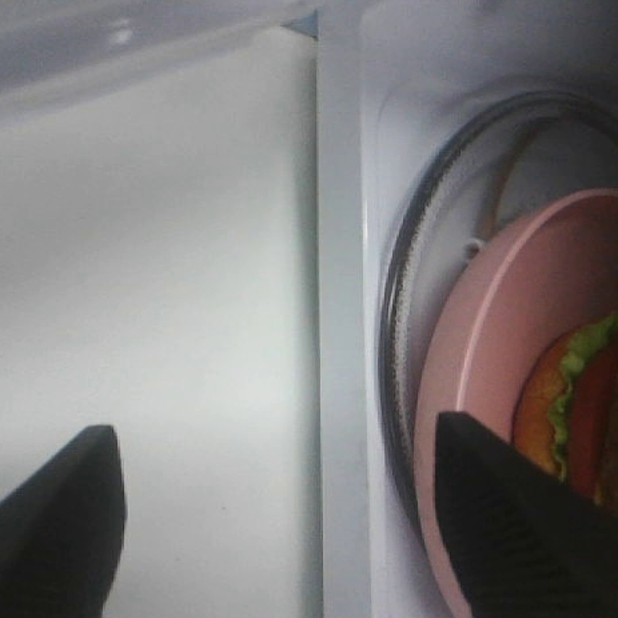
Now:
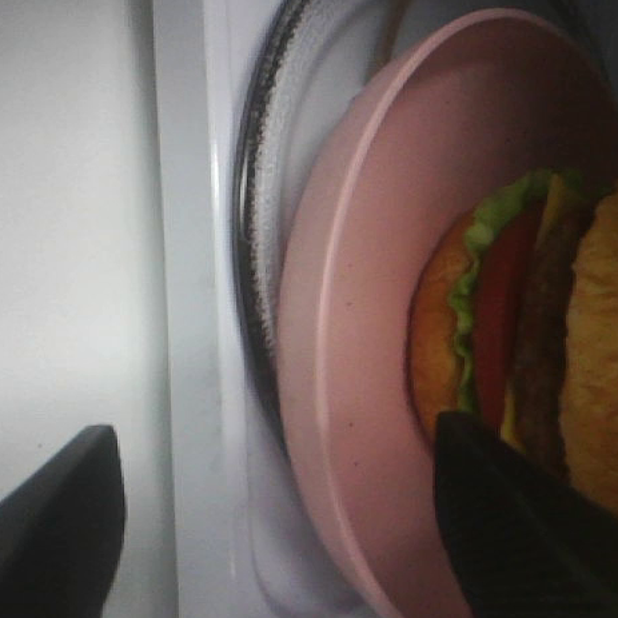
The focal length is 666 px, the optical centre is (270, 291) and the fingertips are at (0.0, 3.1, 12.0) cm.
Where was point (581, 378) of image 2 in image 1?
out of view
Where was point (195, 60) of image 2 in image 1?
[353, 230]
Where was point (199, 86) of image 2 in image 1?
[356, 249]
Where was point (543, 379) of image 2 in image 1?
out of view
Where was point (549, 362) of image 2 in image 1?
out of view
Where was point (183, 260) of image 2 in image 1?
[338, 375]
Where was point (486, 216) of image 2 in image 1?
[578, 349]
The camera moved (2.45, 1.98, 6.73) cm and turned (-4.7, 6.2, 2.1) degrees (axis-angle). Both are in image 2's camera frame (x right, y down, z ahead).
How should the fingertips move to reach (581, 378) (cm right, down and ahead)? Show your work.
Same point in image 1: out of view, so can't triangulate
Depth: about 16.8 cm
Right of the camera = (x - centre x) * depth / focal length = (581 - 270) * 16.8 / 666 = 7.8 cm
Down from the camera = (y - centre y) * depth / focal length = (378 - 291) * 16.8 / 666 = 2.2 cm
From the fingertips = (right, down, depth) - fingertips = (7.8, 2.2, 16.8) - (0.0, 3.1, 12.0) = (7.8, -0.9, 4.8) cm
Would closing now pinch that exact spot? no
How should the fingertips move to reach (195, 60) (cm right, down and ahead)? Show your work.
Same point in image 1: (353, 230)
Lens distortion: small
With the camera's turn undone = (353, 230) rotated by (4.7, -6.2, -2.1) degrees = (278, 173)
Disparity in y = 173 - 60 = 113 px
Pixels from centre = 173 - 291 = -118 px
Depth = (focal length * move down - pixels from centre * move ahead) / disparity = (666 * 1.98 - (-118) * 6.73) / 113 = (1318.68 - (-794.14)) / 113 = 2112.82 / 113 = 18.7 cm
Right of the camera = (x - centre x) * depth / focal length = (195 - 270) * 18.7 / 666 = -2.1 cm
Down from the camera = (y - centre y) * depth / focal length = (60 - 291) * 18.7 / 666 = -6.5 cm
From the fingertips = (right, down, depth) - fingertips = (-2.1, -6.5, 18.7) - (0.0, 3.1, 12.0) = (-2.1, -9.6, 6.7) cm
Would closing now pinch that exact spot? no
